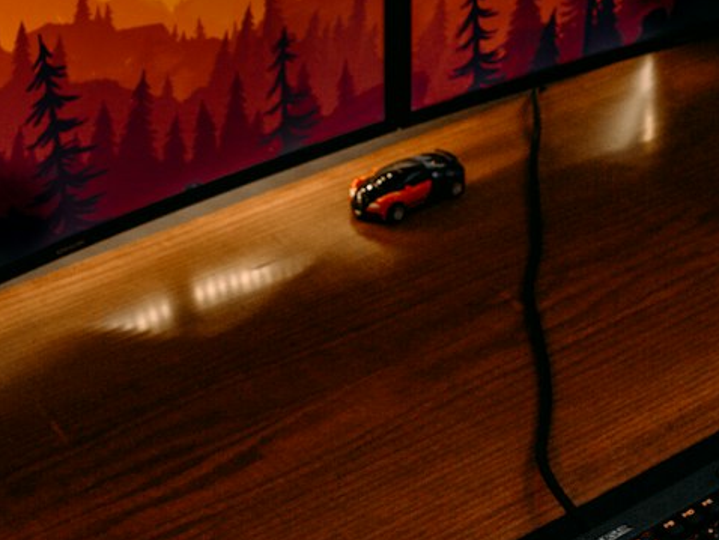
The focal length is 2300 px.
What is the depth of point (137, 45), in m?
1.561
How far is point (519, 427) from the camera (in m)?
1.526
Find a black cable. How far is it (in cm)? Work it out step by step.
Location: (536, 307)
Opposite edges: (531, 86), (563, 510)
Size in pixels = √((563 - 531)² + (510 - 86)²) = 425 px
Real size ≈ 30.2 cm
Distance = focal length × real size / size in pixels = 2300 × 30.2 / 425 = 163.4 cm
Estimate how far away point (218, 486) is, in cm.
149.6
